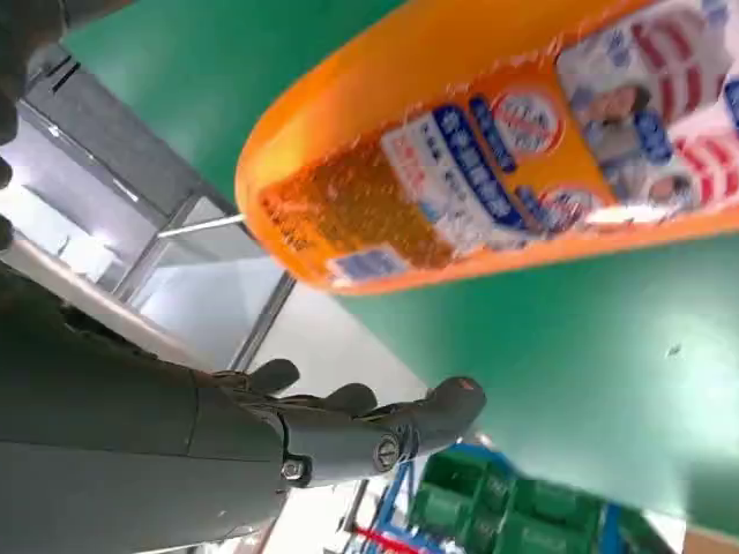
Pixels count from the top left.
How far apart are the bottle at (x=557, y=151) and the surface at (x=529, y=52) in real space, point to point?
That's roughly 2.3 cm.
As seen in the photo, which lies farther from the camera: the bottle at (x=557, y=151) or the surface at (x=710, y=528)?
It would be the surface at (x=710, y=528).
Work out how far the surface at (x=639, y=99) is from the camera's viewpoint.
Around 10.2 cm.
What is the depth value of the surface at (x=669, y=79)?
It's 9.7 cm away.
From this vantage point, how far off is the surface at (x=529, y=52)?
10.6 cm or so.
For this image, determine the depth of the surface at (x=606, y=134).
Its depth is about 10.9 cm.
